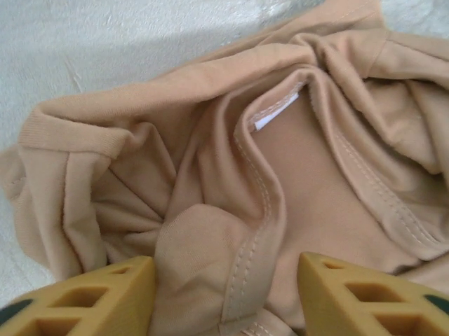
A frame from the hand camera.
Is the tan fabric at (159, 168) on the gripper's line, within 2 cm? Answer yes or no. Answer: No
Is the small white tag on the gripper's line, within 2 cm? Answer yes or no. Answer: No
